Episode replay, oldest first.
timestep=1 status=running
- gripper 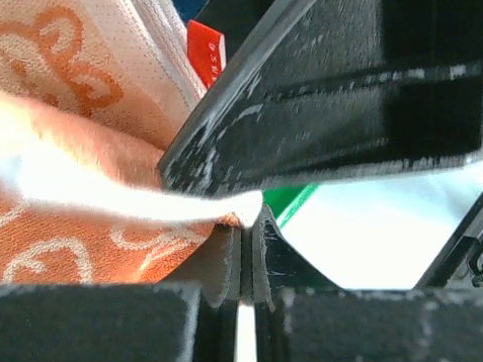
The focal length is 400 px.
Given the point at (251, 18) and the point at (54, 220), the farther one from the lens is the point at (251, 18).
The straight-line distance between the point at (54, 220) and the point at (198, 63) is 0.08m.
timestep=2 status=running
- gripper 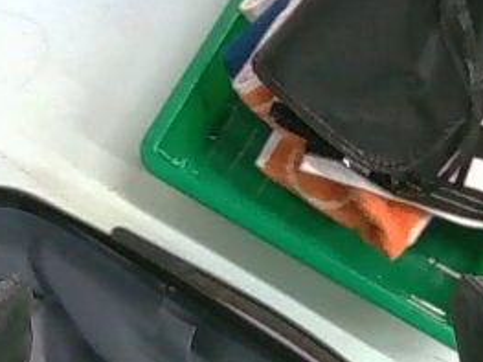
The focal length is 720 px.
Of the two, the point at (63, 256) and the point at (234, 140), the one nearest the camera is the point at (63, 256).
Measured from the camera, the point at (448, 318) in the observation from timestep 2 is 0.43m away.
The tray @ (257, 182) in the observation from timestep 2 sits 0.49m from the camera.
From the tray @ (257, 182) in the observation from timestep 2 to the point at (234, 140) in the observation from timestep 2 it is 0.04m.
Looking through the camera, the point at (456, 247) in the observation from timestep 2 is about 0.46m away.
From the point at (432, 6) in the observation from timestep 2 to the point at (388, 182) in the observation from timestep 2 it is 0.10m.
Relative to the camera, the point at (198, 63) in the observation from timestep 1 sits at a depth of 0.13m.
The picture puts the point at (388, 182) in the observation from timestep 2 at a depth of 0.42m.
